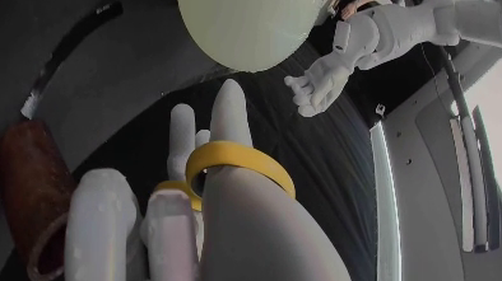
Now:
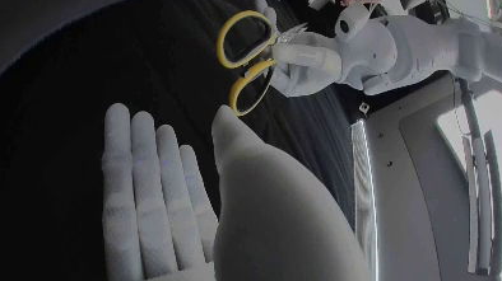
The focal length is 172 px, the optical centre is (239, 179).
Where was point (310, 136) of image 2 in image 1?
[322, 150]
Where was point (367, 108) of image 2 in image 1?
[383, 109]
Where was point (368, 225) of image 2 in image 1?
[391, 228]
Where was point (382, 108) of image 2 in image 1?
[398, 106]
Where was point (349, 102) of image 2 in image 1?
[366, 108]
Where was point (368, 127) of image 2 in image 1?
[387, 128]
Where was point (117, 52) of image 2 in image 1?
[152, 109]
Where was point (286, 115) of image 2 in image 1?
[295, 134]
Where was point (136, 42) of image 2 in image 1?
[165, 99]
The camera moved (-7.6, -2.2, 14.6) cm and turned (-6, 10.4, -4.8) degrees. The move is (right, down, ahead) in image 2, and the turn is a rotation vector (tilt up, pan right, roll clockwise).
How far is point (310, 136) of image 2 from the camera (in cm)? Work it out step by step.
Same point in image 1: (322, 150)
Lens distortion: too large to triangulate
Depth by eye ≈ 111.0 cm
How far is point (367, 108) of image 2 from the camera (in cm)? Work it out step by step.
Same point in image 1: (383, 109)
Lens distortion: too large to triangulate
Depth by eye ≈ 219.7 cm
